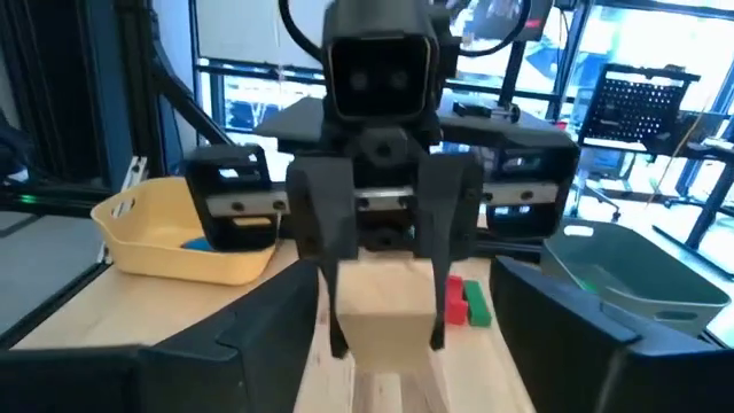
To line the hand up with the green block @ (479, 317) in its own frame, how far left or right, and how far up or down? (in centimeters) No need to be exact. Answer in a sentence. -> Aligning the claw with the green block @ (479, 317) in the gripper's own frame takes 11 centimeters right and 22 centimeters down.
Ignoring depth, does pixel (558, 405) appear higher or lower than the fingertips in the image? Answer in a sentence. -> In the image, pixel (558, 405) appears lower than the fingertips.
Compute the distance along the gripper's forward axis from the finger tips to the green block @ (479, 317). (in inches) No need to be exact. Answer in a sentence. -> Ignoring sideways offset, the green block @ (479, 317) is ahead of the fingertips along the approach axis by 11 inches.
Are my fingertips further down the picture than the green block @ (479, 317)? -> No.
